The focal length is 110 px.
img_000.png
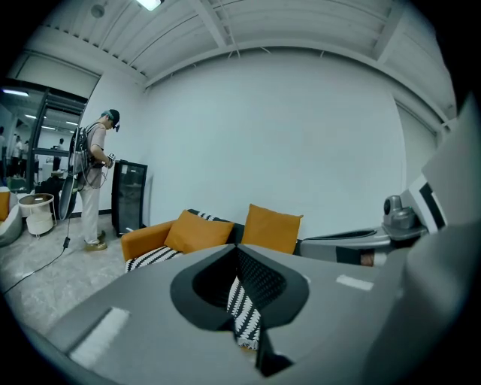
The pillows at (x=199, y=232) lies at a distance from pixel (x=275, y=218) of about 582 millimeters.
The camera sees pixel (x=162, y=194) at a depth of 1345 millimeters.
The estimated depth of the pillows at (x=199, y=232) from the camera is 829 millimeters.
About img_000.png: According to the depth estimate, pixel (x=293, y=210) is 875 millimeters from the camera.
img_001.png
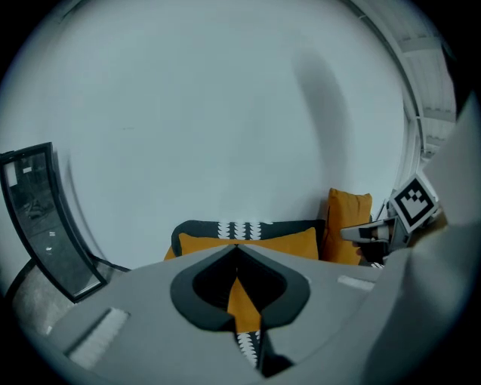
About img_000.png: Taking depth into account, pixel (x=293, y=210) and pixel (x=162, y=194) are 1552 millimeters apart.
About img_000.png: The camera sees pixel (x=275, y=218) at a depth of 768 millimeters.
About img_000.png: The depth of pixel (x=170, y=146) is 1316 millimeters.
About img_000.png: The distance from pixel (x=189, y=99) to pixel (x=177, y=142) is 681 millimeters.
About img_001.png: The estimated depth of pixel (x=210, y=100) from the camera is 329 millimeters.
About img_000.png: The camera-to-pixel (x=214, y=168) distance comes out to 1098 millimeters.
